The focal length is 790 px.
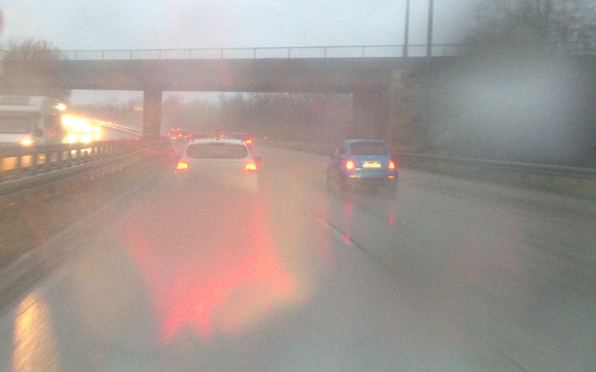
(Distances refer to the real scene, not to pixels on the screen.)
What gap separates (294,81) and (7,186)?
42.1 meters

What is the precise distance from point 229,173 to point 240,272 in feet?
5.69

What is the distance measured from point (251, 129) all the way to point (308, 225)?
196 cm

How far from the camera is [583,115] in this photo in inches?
1211

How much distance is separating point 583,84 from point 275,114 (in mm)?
19850

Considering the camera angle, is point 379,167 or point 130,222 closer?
point 130,222

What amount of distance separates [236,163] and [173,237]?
1724 millimetres

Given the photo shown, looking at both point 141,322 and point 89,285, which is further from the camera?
point 89,285

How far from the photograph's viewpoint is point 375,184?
70.3 ft

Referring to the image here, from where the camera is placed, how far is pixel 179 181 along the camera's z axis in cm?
1444

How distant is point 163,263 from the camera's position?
14218 mm

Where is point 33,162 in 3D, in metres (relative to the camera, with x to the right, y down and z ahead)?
(-4.14, -0.35, 12.17)

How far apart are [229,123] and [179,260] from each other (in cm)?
255

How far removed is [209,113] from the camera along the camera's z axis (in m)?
14.5

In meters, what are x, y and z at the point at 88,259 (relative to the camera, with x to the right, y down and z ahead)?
(-3.27, 1.10, 12.28)

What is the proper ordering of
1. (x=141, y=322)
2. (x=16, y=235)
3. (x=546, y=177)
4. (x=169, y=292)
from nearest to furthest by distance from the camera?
1. (x=141, y=322)
2. (x=16, y=235)
3. (x=169, y=292)
4. (x=546, y=177)

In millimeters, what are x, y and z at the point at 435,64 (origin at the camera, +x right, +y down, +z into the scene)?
(8181, -6909, 47299)

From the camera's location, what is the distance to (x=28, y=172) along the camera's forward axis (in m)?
12.0

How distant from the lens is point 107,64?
1229 cm

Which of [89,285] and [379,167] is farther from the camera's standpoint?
[379,167]

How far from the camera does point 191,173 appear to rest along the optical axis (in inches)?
568

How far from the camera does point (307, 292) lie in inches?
313

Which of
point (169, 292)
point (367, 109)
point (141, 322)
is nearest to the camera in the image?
point (141, 322)
